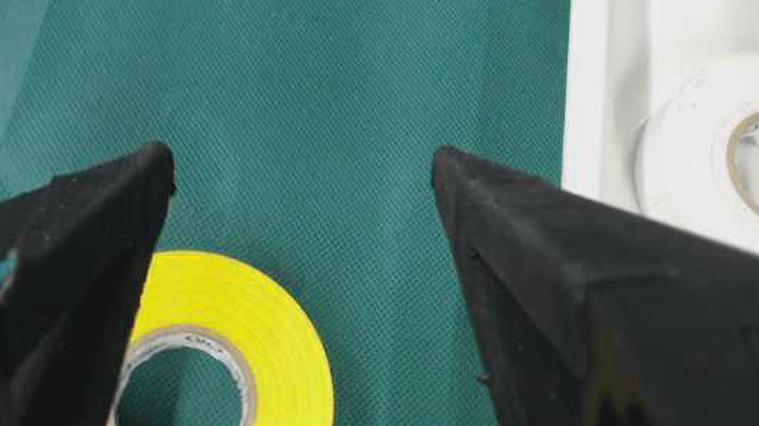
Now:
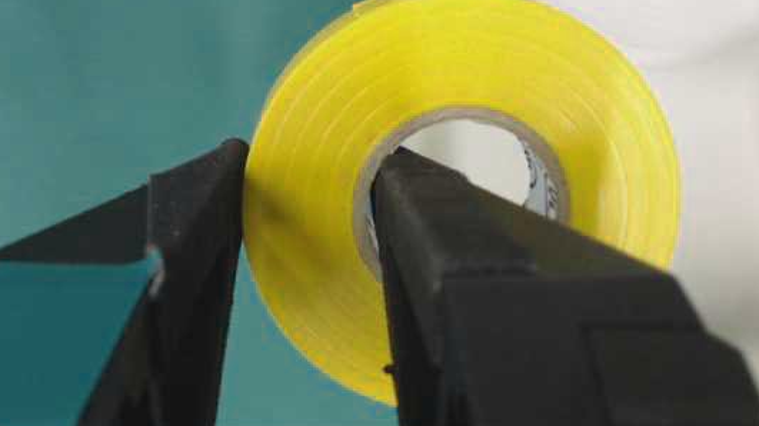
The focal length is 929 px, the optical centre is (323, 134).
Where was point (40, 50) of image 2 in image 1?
[223, 158]
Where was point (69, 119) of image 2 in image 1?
[233, 224]
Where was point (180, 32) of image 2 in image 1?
[349, 174]
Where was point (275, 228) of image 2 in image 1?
moved
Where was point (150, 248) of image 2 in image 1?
on the gripper
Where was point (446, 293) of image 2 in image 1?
on the gripper
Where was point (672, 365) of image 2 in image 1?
on the gripper
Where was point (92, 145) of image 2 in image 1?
[248, 252]
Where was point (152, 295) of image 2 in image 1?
on the gripper
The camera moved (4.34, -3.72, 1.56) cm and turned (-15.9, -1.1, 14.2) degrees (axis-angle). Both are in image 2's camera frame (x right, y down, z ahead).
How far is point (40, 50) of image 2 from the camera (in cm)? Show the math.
Match in image 1: (223, 158)
Lens distortion: small
Corrected for the turn = (223, 158) rotated by (15.9, 1.1, -14.2) degrees = (215, -79)
Parallax in x = 215 - 40 = 175 px
Pixels from centre = 215 - 323 = -108 px
Depth = (focal length · move right - pixels from centre · move ahead) / parallax = (929 · 4.34 - (-108) · 1.56) / 175 = (4031.86 - (-168.48)) / 175 = 4200.34 / 175 = 24.0 cm
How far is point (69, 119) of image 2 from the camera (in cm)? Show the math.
Match in image 1: (233, 224)
Lens distortion: small
Corrected for the turn = (233, 224) rotated by (15.9, 1.1, -14.2) degrees = (243, -16)
Parallax in x = 243 - 69 = 174 px
Pixels from centre = 243 - 323 = -80 px
Depth = (focal length · move right - pixels from centre · move ahead) / parallax = (929 · 4.34 - (-80) · 1.56) / 174 = (4031.86 - (-124.8)) / 174 = 4156.66 / 174 = 23.9 cm
